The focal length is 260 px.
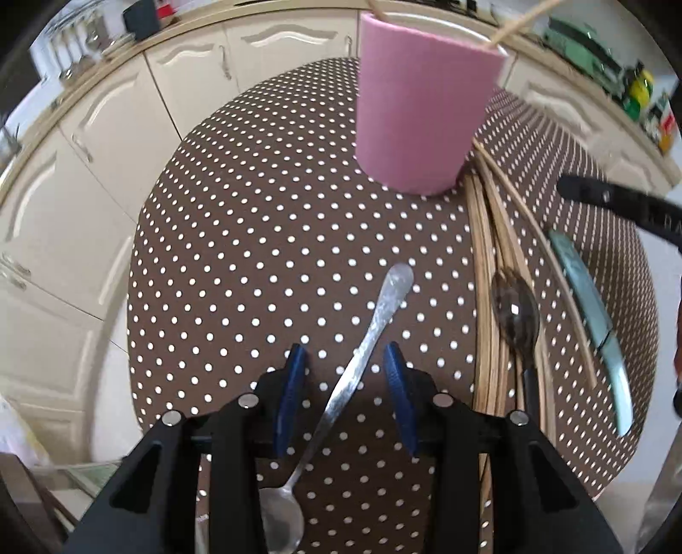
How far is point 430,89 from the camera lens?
0.097 meters

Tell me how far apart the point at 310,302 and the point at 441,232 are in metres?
0.091

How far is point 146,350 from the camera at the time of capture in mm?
122

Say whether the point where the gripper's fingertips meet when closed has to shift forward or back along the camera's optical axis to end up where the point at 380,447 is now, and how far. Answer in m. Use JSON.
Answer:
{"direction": "back", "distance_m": 0.022}

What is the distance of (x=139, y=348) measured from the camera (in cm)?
12.2

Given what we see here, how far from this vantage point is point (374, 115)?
133mm

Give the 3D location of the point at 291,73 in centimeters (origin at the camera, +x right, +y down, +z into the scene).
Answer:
(-6.5, -27.1, 25.1)

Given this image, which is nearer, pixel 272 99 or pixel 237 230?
pixel 237 230

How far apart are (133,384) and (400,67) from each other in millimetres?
229

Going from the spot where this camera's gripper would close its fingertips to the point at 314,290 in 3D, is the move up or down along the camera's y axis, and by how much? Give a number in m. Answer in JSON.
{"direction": "up", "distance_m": 0.032}

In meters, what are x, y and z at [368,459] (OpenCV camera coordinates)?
(0.013, 0.084, 0.106)

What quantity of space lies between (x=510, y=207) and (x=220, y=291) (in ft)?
0.691

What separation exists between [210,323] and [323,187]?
0.361 ft

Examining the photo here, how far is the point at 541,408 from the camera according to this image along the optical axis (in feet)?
0.355

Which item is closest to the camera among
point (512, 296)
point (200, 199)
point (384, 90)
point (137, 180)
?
point (384, 90)

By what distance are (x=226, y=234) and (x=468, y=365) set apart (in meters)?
0.162

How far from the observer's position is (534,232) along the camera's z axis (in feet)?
0.517

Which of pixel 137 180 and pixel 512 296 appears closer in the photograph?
pixel 512 296

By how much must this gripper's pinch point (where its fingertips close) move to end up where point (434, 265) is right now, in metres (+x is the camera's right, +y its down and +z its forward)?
(0.053, -0.046, 0.014)

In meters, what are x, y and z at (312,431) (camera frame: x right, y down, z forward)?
(-0.014, 0.070, 0.111)

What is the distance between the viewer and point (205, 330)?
0.128m

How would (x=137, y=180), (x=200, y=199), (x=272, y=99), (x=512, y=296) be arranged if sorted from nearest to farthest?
1. (x=512, y=296)
2. (x=200, y=199)
3. (x=272, y=99)
4. (x=137, y=180)

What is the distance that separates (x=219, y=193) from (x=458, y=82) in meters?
0.166

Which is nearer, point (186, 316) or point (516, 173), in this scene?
point (186, 316)

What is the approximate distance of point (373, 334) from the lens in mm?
129

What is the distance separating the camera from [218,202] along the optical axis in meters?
0.162

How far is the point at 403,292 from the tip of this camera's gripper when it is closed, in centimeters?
4.5
